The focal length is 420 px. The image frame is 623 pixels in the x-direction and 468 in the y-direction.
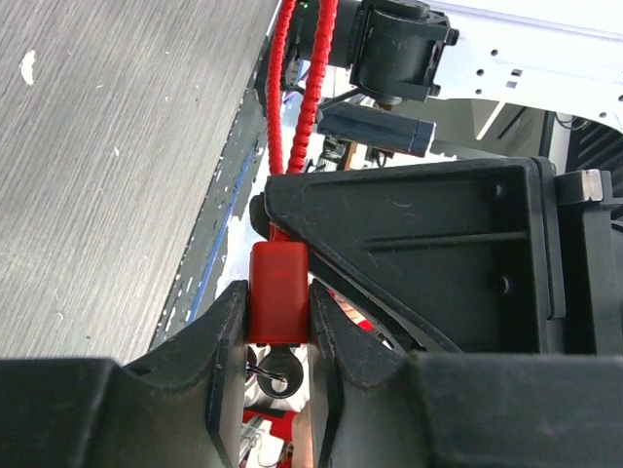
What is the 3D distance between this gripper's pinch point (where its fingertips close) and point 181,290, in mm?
197

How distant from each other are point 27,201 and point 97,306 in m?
0.082

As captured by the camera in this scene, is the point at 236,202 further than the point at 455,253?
Yes

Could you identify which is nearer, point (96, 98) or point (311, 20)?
point (96, 98)

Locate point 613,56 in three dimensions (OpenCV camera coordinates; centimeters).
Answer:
(26.0, -15.3, 37.9)

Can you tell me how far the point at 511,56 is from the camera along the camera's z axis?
386mm

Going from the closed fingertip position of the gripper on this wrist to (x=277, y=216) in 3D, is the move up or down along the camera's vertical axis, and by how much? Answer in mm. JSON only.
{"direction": "up", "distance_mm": 24}

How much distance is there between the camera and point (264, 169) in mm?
467

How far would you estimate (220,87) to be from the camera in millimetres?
294

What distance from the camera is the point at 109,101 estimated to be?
175 mm

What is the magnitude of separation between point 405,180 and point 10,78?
12.7cm

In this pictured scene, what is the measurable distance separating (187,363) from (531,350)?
0.105 meters

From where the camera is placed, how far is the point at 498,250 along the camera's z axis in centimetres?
13.6

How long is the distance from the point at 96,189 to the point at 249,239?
311 mm

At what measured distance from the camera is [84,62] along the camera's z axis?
0.153 meters

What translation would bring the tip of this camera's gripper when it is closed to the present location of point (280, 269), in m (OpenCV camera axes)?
(0.004, -0.008, -0.021)

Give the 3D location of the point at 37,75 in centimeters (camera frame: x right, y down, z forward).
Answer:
(-9.1, -5.3, 13.3)

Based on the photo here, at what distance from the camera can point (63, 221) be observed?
0.542ft

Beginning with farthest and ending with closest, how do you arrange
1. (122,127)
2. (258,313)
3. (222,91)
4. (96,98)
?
(222,91) → (122,127) → (96,98) → (258,313)

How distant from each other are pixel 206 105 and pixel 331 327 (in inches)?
8.83

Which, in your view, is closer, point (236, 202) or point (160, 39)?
point (160, 39)

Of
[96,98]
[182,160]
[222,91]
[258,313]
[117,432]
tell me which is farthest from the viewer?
[222,91]

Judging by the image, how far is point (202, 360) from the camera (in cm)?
7.6

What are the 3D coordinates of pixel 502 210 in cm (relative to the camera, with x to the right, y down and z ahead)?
(6.0, -0.7, 13.6)

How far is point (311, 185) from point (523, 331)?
0.256ft

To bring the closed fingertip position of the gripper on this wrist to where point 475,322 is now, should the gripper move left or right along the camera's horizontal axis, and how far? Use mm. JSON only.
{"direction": "right", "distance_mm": 65}

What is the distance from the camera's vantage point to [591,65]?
1.259 ft
